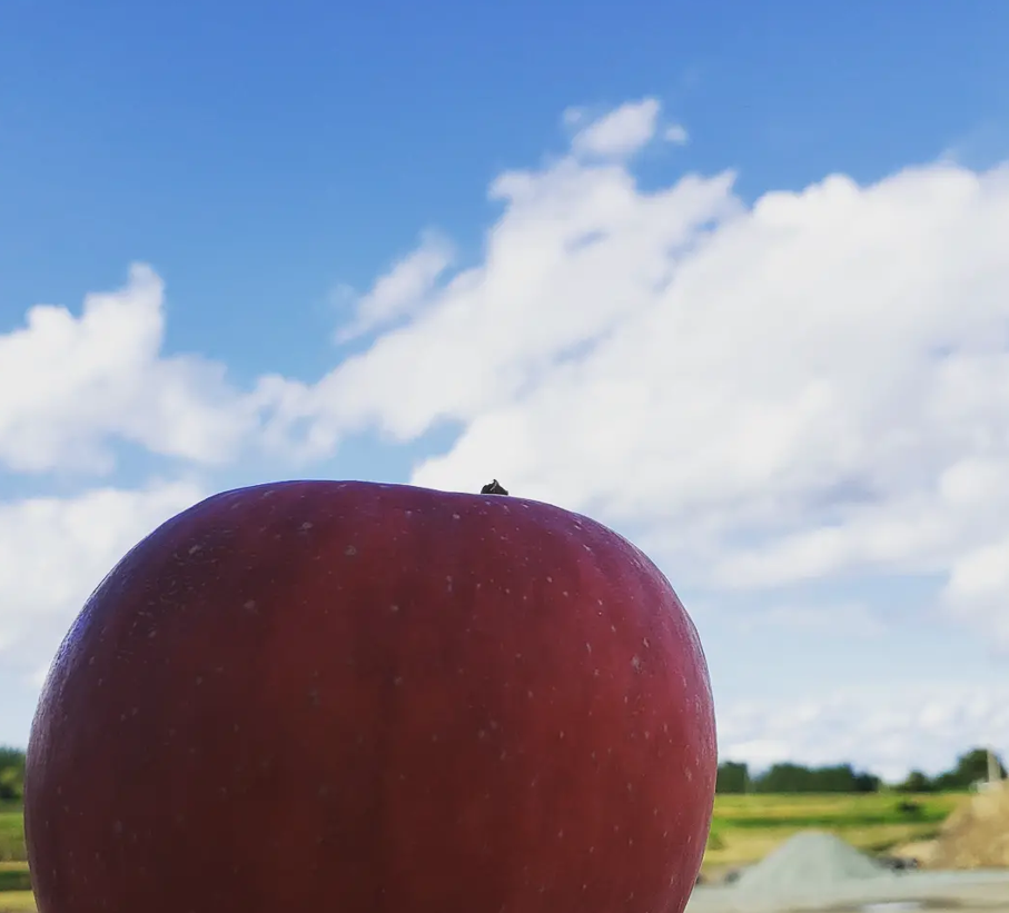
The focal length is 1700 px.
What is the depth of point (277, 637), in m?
0.195
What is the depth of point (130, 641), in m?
0.200
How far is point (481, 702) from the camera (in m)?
0.195
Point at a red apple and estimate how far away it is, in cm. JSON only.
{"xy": [375, 715], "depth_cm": 19.3}
